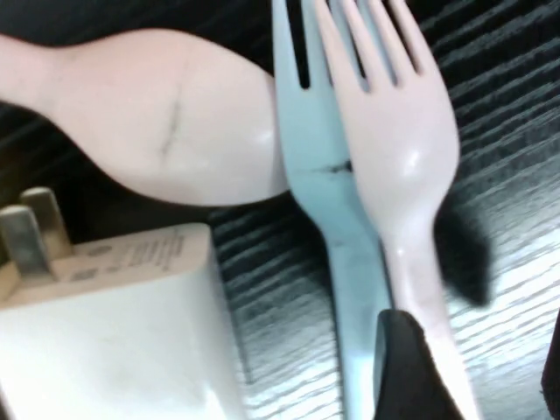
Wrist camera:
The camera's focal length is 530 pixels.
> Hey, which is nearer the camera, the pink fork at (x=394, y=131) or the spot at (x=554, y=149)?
The pink fork at (x=394, y=131).
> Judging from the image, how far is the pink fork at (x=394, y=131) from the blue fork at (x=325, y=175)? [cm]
Roughly 1.6 centimetres.
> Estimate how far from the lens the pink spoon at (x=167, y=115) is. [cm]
Roughly 10.3 centimetres.
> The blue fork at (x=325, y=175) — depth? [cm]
Roughly 10.9 centimetres.
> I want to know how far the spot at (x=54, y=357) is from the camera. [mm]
Roughly 100 millimetres.
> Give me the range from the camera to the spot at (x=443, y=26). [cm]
Roughly 11.3 centimetres.
